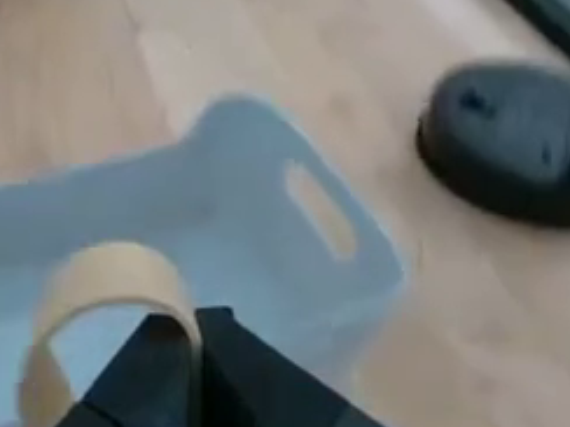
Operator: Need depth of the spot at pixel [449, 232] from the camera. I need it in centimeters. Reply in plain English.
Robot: About 44.8 cm from the camera.
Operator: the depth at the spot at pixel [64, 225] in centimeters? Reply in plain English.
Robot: Around 36.3 cm.
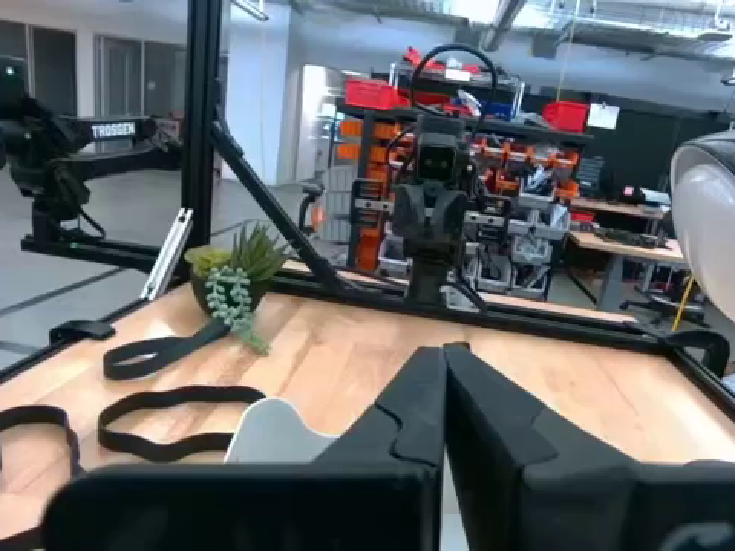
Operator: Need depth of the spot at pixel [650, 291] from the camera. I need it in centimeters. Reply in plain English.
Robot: About 338.8 cm from the camera.
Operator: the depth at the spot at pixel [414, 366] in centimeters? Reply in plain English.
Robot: Around 9.1 cm.
